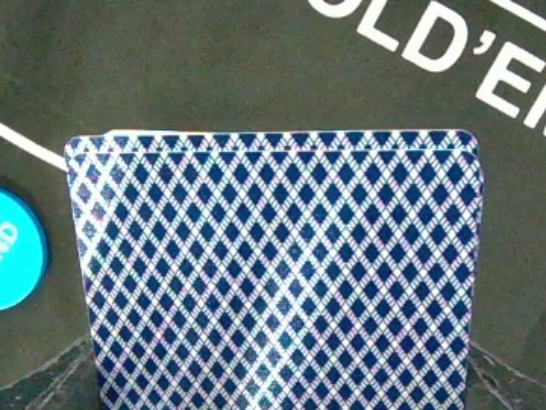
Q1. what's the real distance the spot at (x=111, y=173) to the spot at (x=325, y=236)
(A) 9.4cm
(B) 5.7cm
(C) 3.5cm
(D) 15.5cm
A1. (C)

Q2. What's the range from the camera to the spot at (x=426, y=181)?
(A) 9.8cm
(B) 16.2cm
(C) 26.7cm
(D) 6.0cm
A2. (A)

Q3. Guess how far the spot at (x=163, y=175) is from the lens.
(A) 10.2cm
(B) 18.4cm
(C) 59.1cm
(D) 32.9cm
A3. (A)

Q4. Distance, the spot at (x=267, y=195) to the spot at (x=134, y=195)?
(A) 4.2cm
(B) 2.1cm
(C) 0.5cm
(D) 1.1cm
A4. (B)

